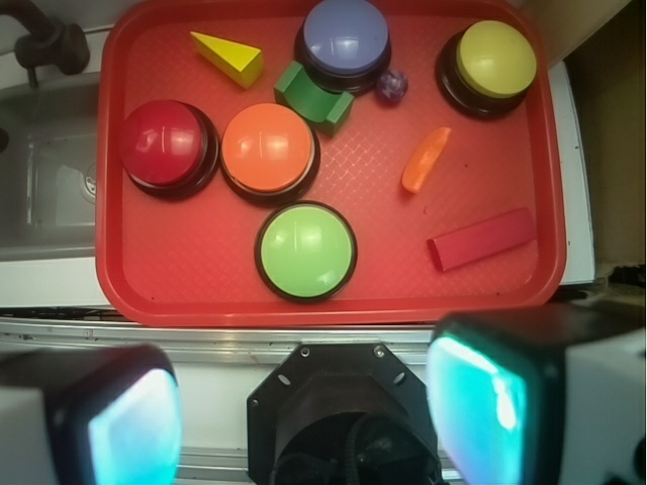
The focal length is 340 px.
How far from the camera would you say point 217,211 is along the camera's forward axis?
29.5 centimetres

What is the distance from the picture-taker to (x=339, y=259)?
264 millimetres

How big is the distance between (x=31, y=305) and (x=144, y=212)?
0.446 feet

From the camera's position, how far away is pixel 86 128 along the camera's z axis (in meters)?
0.297

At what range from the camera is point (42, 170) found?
295 millimetres

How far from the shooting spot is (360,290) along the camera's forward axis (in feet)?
0.964

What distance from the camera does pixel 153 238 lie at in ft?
0.958

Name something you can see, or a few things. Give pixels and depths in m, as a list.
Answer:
- orange button (268, 149): 0.264 m
- small glossy orange crescent (425, 158): 0.277 m
- red tray (203, 293): 0.291 m

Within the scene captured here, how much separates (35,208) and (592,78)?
55.0cm

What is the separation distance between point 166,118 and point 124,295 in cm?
15.2

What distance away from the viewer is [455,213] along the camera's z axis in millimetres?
298

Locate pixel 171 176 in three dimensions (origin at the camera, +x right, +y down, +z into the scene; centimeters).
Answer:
(-11.1, -5.8, 27.0)

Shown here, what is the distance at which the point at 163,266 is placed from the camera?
29.1 cm

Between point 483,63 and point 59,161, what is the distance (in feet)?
1.277

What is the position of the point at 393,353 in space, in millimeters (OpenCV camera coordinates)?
(70, 86, 270)
